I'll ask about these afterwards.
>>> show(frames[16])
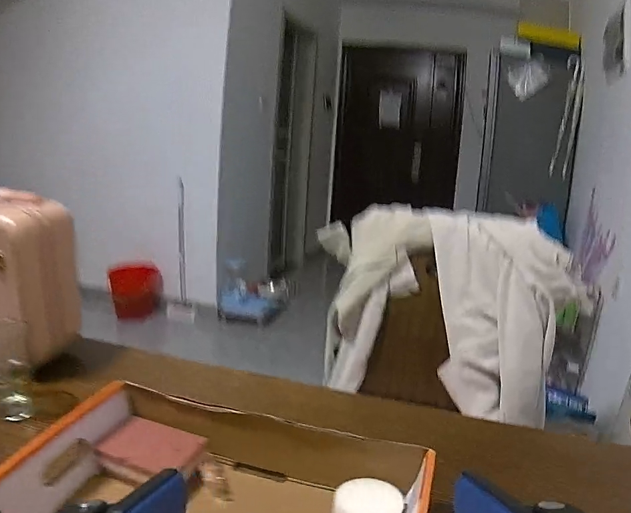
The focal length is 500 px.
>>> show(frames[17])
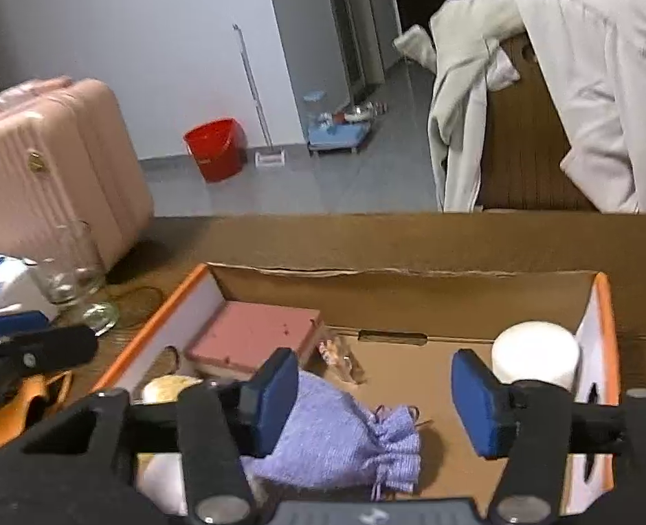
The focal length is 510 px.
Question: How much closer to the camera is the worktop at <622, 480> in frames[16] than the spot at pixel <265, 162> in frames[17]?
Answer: 2.48 metres.

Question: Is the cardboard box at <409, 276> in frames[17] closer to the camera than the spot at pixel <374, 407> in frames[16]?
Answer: Yes.

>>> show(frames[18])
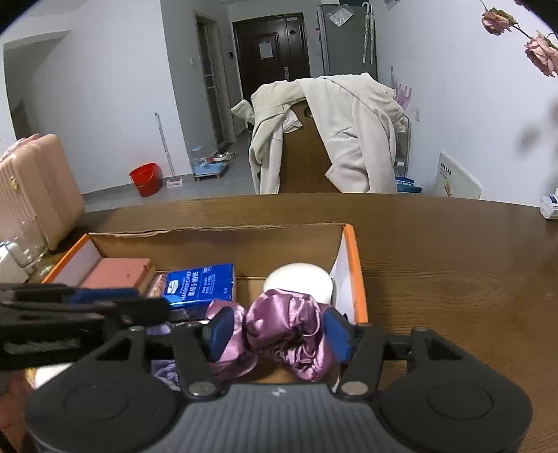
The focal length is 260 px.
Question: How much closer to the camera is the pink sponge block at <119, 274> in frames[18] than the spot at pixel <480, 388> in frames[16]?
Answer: 0.74 metres.

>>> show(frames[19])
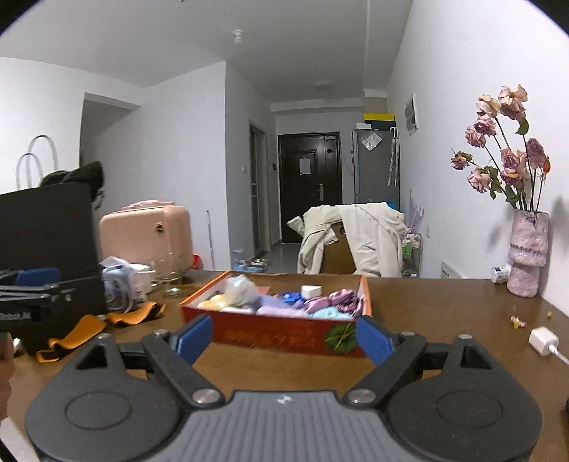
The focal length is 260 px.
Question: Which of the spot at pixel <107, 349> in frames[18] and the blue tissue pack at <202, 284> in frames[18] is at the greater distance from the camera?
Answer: The blue tissue pack at <202, 284> in frames[18].

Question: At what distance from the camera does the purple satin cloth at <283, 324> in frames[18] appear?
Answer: About 0.14 metres.

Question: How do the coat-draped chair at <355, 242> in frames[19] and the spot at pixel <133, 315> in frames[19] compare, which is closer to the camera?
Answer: The spot at pixel <133, 315> in frames[19].

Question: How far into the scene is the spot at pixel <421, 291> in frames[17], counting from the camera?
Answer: About 0.37 metres.

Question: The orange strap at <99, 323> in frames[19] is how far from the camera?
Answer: About 0.46 metres.

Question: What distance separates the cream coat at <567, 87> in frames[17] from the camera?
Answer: About 0.84 metres.

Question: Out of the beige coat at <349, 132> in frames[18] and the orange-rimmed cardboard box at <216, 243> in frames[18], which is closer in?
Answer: The orange-rimmed cardboard box.

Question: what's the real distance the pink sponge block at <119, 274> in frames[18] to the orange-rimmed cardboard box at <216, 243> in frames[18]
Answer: About 0.13 metres.

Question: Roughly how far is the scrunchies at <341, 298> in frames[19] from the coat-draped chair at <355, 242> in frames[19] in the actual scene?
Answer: About 0.79 metres.

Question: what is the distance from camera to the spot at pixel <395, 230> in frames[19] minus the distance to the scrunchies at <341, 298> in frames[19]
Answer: About 0.67 metres.

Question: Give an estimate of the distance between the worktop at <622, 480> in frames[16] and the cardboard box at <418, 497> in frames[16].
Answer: About 0.30 metres.

